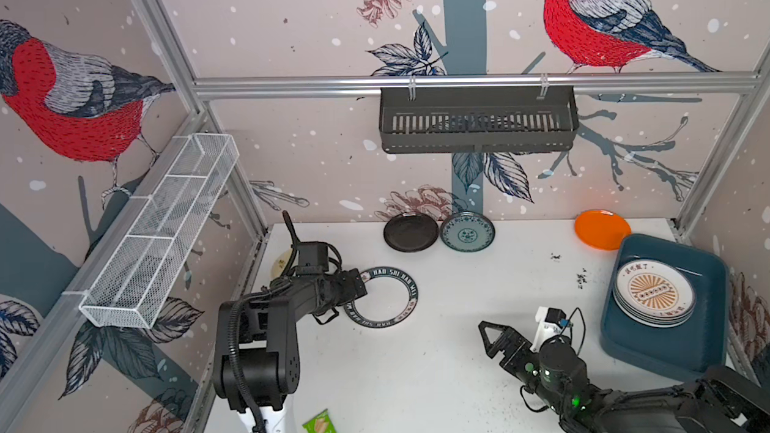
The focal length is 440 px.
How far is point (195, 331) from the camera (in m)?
0.97
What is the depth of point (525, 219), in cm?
124.3
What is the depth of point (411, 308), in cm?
103.9
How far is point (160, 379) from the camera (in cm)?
86.4
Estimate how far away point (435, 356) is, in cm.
97.6
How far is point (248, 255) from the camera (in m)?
1.22
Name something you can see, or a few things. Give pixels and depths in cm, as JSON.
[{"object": "black round plate", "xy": [410, 233], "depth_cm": 130.8}, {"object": "small green patterned plate", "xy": [463, 230], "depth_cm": 121.1}, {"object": "white wire mesh shelf", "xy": [127, 292], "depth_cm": 70.6}, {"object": "orange plastic plate", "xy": [605, 230], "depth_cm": 120.5}, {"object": "green snack packet", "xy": [320, 427], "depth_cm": 86.1}]
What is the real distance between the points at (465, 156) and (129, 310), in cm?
77.1
